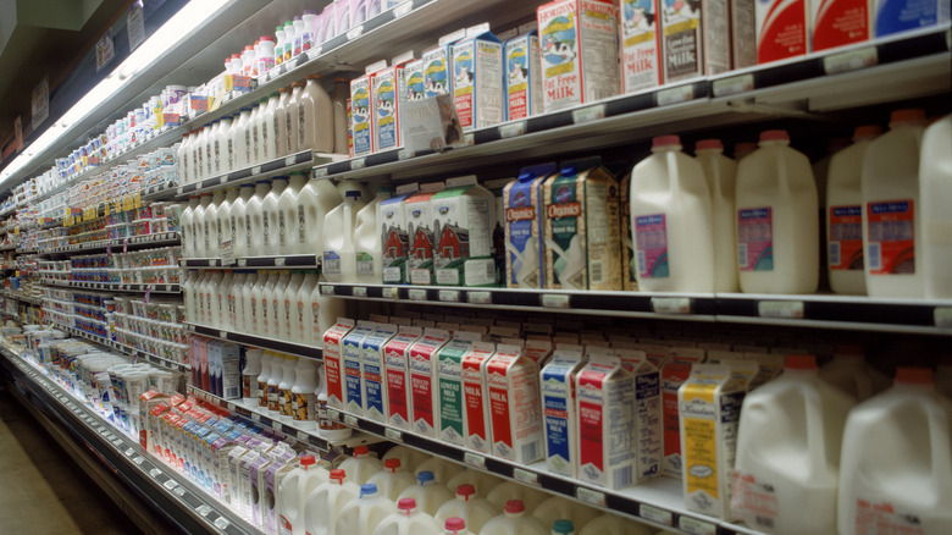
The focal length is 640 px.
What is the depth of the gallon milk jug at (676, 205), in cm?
151.6
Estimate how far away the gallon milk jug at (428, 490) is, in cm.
231.4
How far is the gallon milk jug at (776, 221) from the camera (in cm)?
145.1
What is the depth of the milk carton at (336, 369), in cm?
264.8
